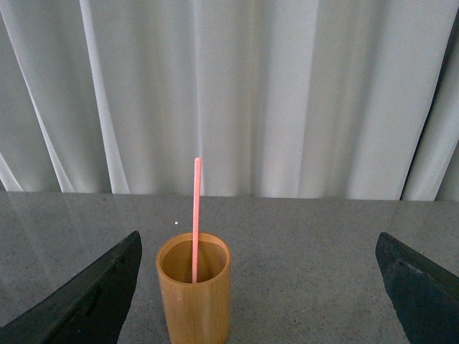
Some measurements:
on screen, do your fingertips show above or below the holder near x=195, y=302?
The fingertips appear above the holder near x=195, y=302 in the frame.
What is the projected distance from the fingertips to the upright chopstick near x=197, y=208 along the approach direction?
The axial distance from the jaws to the upright chopstick near x=197, y=208 is 196 millimetres.
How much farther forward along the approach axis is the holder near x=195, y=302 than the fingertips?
Along the gripper's pointing direction, the holder near x=195, y=302 lies ahead of the fingertips by 111 millimetres.
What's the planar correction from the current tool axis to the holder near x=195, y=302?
Lining up the fingers on the holder near x=195, y=302 means moving them 43 millimetres left and 187 millimetres down.
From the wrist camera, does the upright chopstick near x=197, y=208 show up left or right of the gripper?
To grasp the upright chopstick near x=197, y=208, the jaws have to slide left.
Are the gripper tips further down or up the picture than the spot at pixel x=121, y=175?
In the picture, the gripper tips appear further down.
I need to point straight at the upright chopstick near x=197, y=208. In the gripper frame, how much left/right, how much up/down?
The in-plane displacement from the gripper axis to the upright chopstick near x=197, y=208 amounts to 47 millimetres left and 132 millimetres down.
